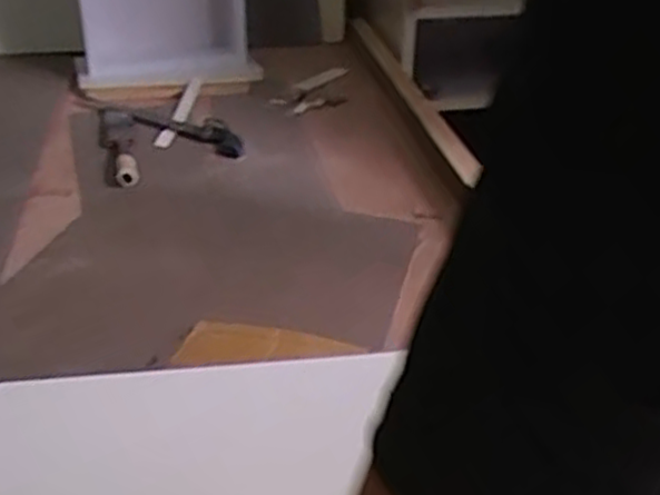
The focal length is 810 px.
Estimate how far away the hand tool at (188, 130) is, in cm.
129.2
